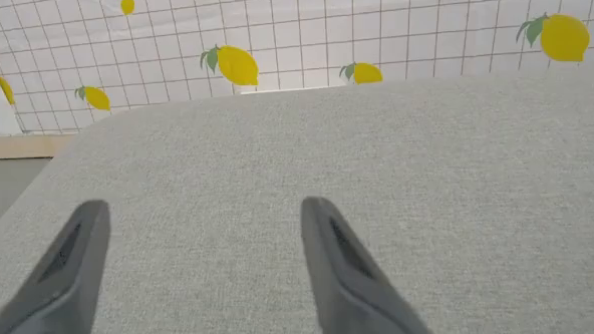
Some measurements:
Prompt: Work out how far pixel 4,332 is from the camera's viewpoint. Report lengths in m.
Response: 0.064 m

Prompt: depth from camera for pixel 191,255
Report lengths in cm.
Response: 30.4 cm

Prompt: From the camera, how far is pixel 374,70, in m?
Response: 1.019 m

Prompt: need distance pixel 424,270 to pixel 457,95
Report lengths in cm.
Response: 21.8 cm

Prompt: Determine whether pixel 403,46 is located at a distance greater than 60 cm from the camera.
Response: yes

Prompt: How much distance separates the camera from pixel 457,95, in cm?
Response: 45.3 cm

